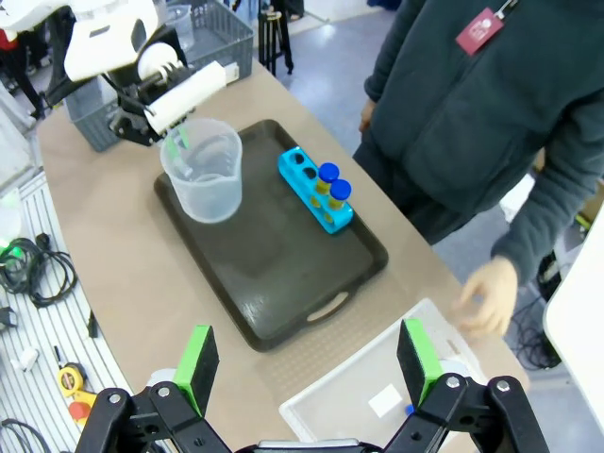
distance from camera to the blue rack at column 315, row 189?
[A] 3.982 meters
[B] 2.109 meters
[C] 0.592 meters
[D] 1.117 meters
C
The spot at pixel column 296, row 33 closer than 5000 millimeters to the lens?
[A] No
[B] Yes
B
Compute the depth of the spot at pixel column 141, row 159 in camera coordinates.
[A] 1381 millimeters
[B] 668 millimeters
B
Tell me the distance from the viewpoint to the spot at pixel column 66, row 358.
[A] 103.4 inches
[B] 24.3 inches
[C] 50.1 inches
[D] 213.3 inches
B
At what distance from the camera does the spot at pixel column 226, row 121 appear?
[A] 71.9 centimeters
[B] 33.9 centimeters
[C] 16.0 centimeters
A
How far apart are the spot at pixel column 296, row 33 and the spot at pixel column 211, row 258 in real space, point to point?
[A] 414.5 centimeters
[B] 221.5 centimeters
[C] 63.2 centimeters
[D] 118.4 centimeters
B
